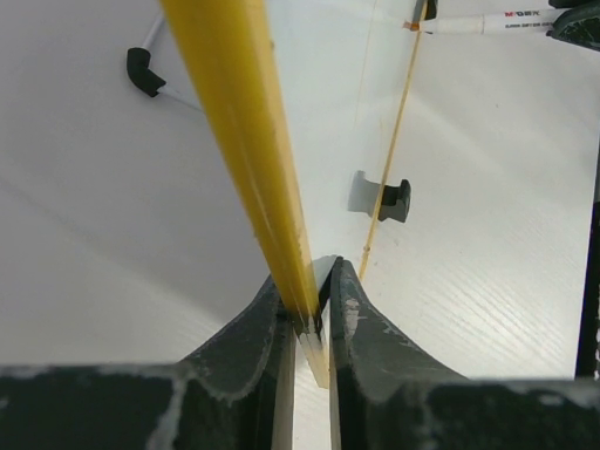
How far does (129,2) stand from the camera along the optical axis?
263mm

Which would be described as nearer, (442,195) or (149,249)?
(149,249)

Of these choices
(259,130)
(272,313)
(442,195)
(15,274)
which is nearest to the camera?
(259,130)

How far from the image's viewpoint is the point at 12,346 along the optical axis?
0.20m

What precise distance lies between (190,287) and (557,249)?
30.6cm

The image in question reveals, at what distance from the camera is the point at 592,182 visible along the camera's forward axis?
1.512 ft

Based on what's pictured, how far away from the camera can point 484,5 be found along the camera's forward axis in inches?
17.35

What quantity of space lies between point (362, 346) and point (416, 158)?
27.5cm

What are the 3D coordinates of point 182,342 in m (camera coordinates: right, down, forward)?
(-0.053, 0.053, 0.233)

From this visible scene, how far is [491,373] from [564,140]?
244 mm

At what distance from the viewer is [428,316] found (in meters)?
0.31

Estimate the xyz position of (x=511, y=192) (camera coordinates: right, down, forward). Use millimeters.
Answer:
(166, -25, 390)

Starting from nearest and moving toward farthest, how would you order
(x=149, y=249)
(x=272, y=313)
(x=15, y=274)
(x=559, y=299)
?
(x=272, y=313) < (x=15, y=274) < (x=149, y=249) < (x=559, y=299)

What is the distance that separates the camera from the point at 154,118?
254 millimetres

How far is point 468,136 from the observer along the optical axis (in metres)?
0.38

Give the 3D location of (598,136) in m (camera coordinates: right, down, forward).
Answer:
(0.297, -0.088, 0.489)

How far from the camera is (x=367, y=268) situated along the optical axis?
29.7cm

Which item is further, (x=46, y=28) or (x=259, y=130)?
(x=46, y=28)

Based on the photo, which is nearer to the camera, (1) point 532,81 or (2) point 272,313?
(2) point 272,313

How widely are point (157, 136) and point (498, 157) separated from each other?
0.874ft

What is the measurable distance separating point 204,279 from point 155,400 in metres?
0.21

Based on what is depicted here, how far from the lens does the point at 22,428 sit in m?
0.03

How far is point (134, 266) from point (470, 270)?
8.71 inches
